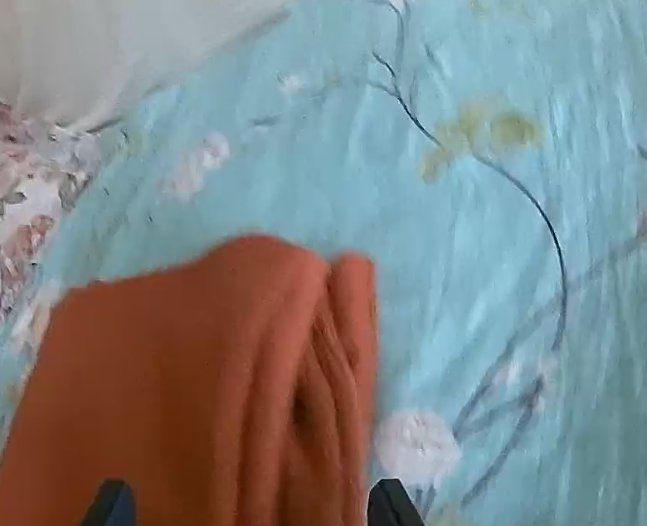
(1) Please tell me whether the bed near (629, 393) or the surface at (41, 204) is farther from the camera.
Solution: surface at (41, 204)
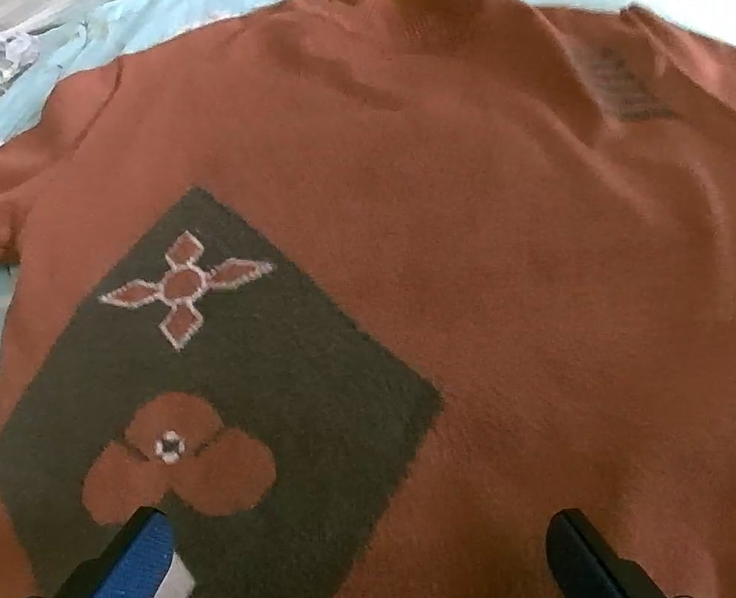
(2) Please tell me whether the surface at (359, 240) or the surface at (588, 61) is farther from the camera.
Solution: surface at (588, 61)
